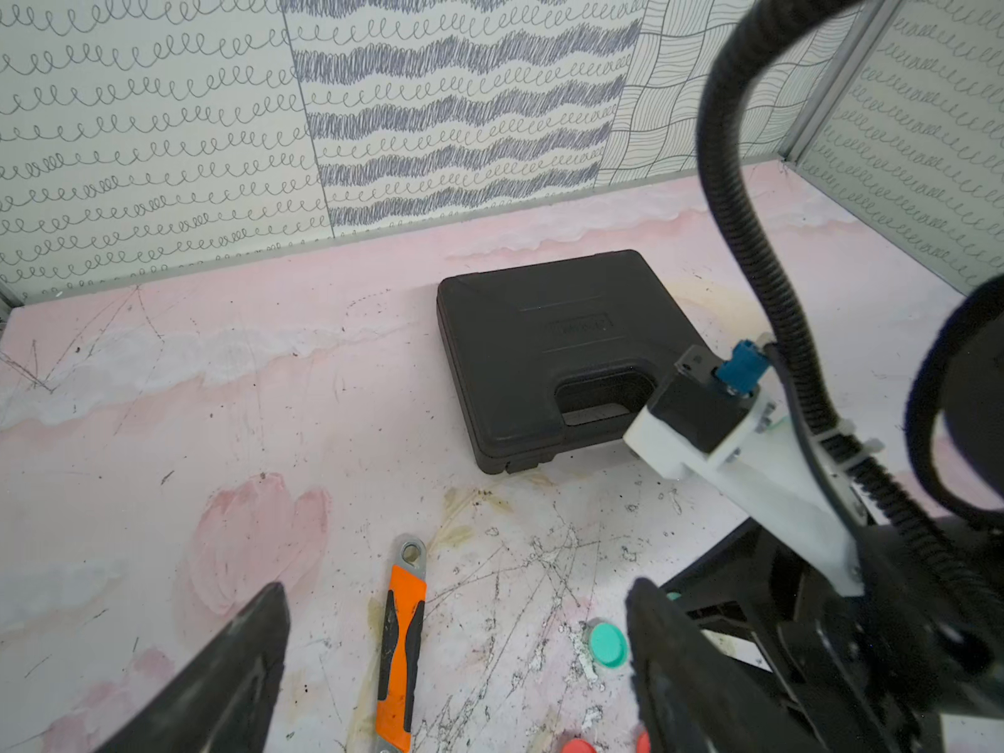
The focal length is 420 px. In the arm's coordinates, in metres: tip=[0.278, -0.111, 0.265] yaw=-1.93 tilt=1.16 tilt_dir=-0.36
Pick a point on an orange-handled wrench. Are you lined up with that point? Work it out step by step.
Orange-handled wrench: at (405, 594)
Where the gripper would land if lowered vertically: (453, 697)
Offset right in the image ≈ -0.035 m
Offset up in the image ≈ 0.056 m
Image right, in the arm's axes = (cos(yaw), sin(yaw)) = (cos(-1.93), sin(-1.93)) = (-0.352, -0.936)
Image up, in the arm's axes = (-sin(yaw), cos(yaw)) = (0.936, -0.352)
Move = offset right × image right + offset up × image up = -0.035 × (-0.352, -0.936) + 0.056 × (0.936, -0.352) = (0.065, 0.013) m
Target = tip + move = (0.278, -0.111) + (0.065, 0.013) = (0.343, -0.098) m
Length of the move = √(0.065² + 0.013²) = 0.066 m
Lined up (within 0.02 m)? 0.066 ≥ 0.02, so no
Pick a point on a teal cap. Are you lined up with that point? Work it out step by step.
Teal cap: at (606, 641)
Where the gripper would land if lowered vertically: (453, 697)
Offset right in the image ≈ 0.111 m
Offset up in the image ≈ 0.031 m
Image right, in the arm's axes = (cos(yaw), sin(yaw)) = (cos(-1.93), sin(-1.93)) = (-0.352, -0.936)
Image up, in the arm's axes = (-sin(yaw), cos(yaw)) = (0.936, -0.352)
Move = offset right × image right + offset up × image up = 0.111 × (-0.352, -0.936) + 0.031 × (0.936, -0.352) = (-0.010, -0.115) m
Target = tip + move = (0.278, -0.111) + (-0.010, -0.115) = (0.268, -0.226) m
Length of the move = √((-0.010)² + (-0.115)²) = 0.115 m
Lined up (within 0.02 m)? 0.115 ≥ 0.02, so no
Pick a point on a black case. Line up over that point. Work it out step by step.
Black case: at (564, 336)
Where the gripper would land if lowered vertically: (453, 697)
Offset right in the image ≈ 0.100 m
Offset up in the image ≈ 0.247 m
Image right, in the arm's axes = (cos(yaw), sin(yaw)) = (cos(-1.93), sin(-1.93)) = (-0.352, -0.936)
Image up, in the arm's axes = (-sin(yaw), cos(yaw)) = (0.936, -0.352)
Move = offset right × image right + offset up × image up = 0.100 × (-0.352, -0.936) + 0.247 × (0.936, -0.352) = (0.196, -0.181) m
Target = tip + move = (0.278, -0.111) + (0.196, -0.181) = (0.474, -0.292) m
Length of the move = √(0.196² + (-0.181)²) = 0.267 m
Already lined up (within 0.02 m)? 0.267 ≥ 0.02, so no
